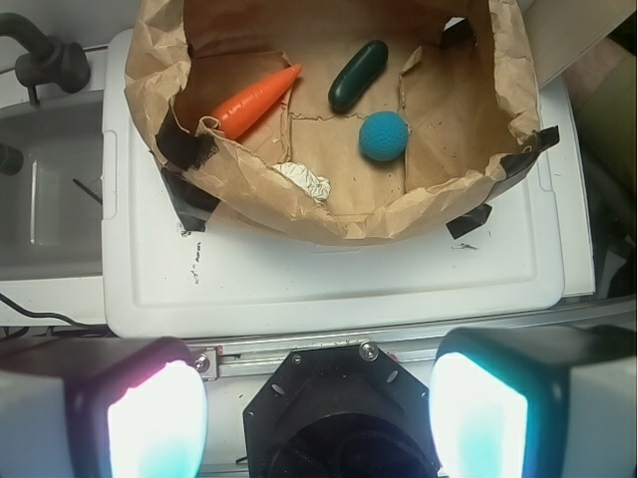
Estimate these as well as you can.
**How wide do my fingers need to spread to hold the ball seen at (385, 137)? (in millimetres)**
roughly 40mm

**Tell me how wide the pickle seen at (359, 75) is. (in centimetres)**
roughly 2.7cm

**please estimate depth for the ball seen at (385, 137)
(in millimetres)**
roughly 266mm

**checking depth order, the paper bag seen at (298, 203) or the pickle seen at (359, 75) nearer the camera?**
the paper bag

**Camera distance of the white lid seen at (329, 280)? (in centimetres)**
roughly 28.4cm

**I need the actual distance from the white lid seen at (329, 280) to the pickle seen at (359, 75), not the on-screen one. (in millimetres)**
roughly 179mm

